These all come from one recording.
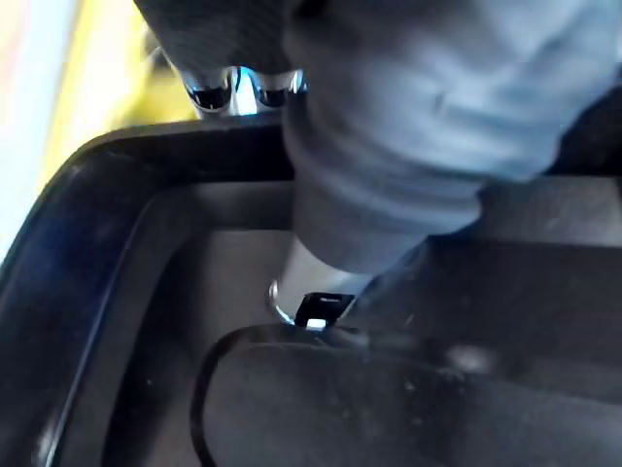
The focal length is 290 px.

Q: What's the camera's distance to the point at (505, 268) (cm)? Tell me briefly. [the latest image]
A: 7.6 cm, roughly.
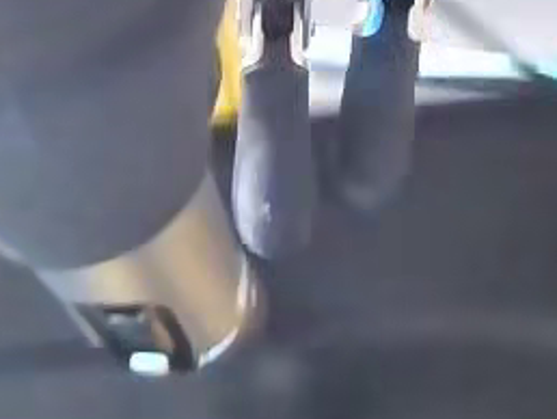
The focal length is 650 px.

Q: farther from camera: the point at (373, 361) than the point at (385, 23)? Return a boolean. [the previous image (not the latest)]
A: True
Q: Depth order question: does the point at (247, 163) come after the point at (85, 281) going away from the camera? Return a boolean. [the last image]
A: True
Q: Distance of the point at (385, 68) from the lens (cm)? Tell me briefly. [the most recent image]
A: 13.5 cm from the camera.
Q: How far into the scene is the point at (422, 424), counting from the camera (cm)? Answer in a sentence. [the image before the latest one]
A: I'd estimate 7.0 cm.
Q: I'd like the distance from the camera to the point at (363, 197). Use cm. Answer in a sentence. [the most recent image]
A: The depth is 14.1 cm.
